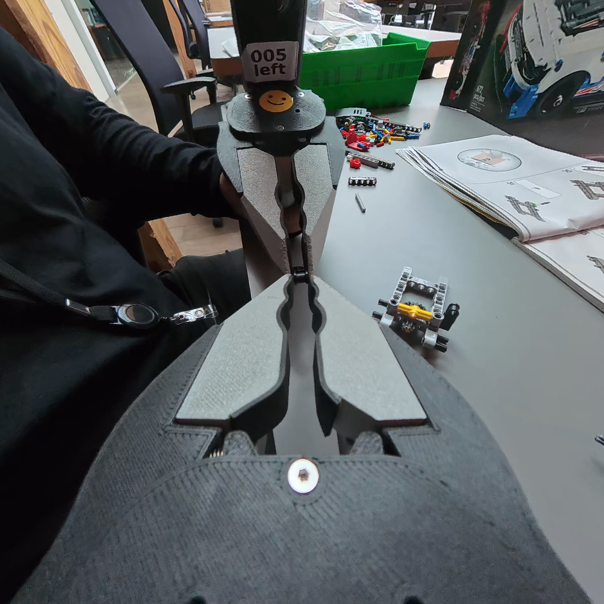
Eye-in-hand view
I want the one farther from the camera, the point at column 356, row 74 or the point at column 75, row 525. point at column 356, row 74
Figure out whether the green bin at pixel column 362, row 72 or the point at column 427, row 289 is nearer the camera. point at column 427, row 289
how far the green bin at pixel column 362, row 72 from the open instruction booklet at pixel column 522, row 183
Give it in cm. Just the number. 39.9
